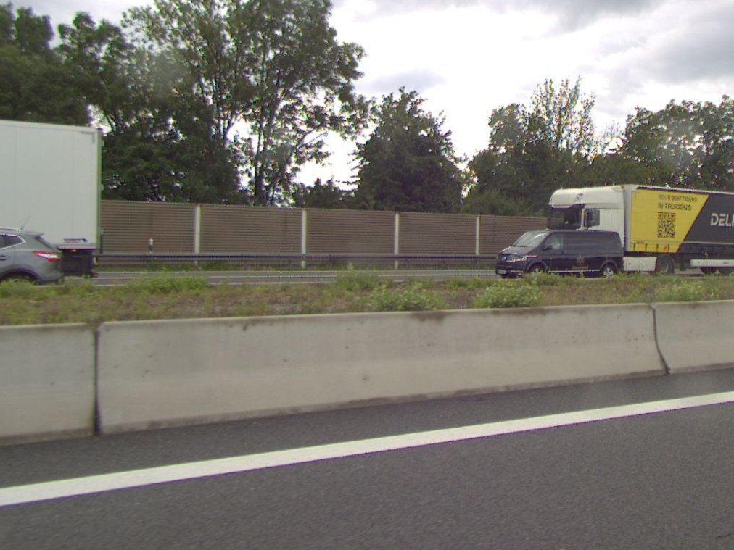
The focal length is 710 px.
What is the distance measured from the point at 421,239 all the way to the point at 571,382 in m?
30.6

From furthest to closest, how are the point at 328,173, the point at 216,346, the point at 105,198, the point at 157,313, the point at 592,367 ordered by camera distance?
the point at 328,173 > the point at 105,198 > the point at 592,367 > the point at 157,313 > the point at 216,346

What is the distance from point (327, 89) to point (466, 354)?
36573mm

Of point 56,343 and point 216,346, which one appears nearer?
point 56,343

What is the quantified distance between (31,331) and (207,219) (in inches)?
1114

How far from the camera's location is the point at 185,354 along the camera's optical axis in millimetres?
6065

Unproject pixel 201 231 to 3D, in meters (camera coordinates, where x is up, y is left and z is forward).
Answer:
(1.93, 7.37, 33.29)

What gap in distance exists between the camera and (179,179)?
113 feet

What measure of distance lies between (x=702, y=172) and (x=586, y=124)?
10.3m

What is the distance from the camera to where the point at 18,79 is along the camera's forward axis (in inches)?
1358

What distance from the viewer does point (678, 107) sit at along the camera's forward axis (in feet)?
180

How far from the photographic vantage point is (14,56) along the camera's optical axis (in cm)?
3545

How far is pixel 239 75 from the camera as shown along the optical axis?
3706cm

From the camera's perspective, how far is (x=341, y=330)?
21.8ft

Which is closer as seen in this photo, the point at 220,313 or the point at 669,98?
the point at 220,313

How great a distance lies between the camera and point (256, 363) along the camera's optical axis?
6.27 meters

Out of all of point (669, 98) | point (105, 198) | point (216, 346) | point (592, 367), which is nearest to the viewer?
point (216, 346)

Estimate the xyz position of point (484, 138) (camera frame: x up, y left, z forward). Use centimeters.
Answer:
(956, -863, 5122)

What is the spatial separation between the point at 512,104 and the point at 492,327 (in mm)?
43503

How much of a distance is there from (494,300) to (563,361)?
1.00 meters

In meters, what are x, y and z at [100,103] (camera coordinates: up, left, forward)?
(8.28, 13.24, 37.12)

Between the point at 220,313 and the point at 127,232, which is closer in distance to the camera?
the point at 220,313

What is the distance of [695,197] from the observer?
32.4 meters
